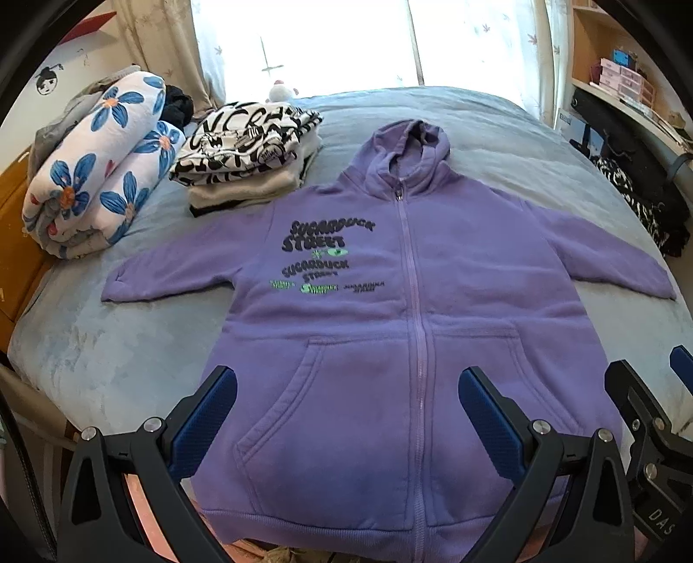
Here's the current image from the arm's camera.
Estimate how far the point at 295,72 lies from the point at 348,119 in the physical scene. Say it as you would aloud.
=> seven hundred fifty millimetres
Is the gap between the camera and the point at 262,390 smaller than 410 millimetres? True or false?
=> true
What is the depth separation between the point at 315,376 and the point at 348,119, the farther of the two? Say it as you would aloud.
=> four hundred sixty-four millimetres
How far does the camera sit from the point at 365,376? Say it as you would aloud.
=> two hundred forty millimetres
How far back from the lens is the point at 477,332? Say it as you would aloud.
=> two hundred sixty millimetres
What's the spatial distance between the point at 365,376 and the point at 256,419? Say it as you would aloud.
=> one hundred twelve millimetres
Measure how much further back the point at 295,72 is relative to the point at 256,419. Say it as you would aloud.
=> eight hundred ten millimetres
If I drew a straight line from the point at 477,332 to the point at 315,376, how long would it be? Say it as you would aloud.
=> one hundred seventy-four millimetres
